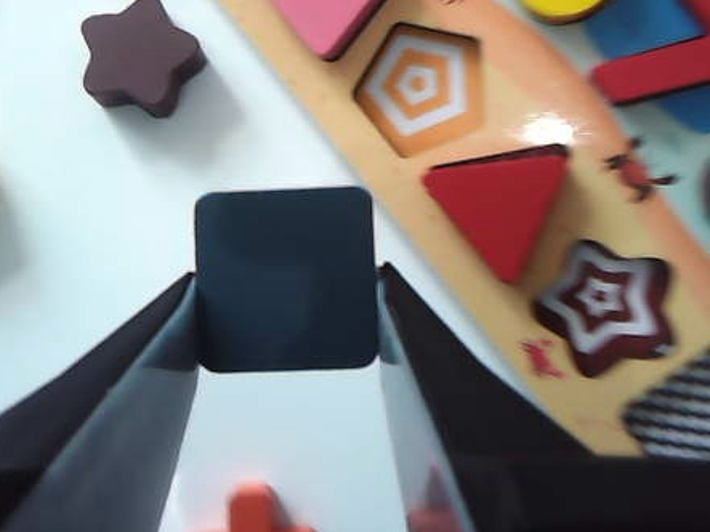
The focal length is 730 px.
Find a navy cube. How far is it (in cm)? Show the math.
Pixel: (286, 276)
Opposite edges: (281, 189), (289, 371)
Size in pixels = √((289 − 281)² + (371 − 189)²) = 182 px
Real size ≈ 3.2 cm
Depth = focal length × real size / size in pixels = 730 × 3.2 / 182 = 12.8 cm
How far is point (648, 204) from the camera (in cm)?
18.3
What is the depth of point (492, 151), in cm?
19.3
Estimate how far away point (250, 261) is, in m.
0.13
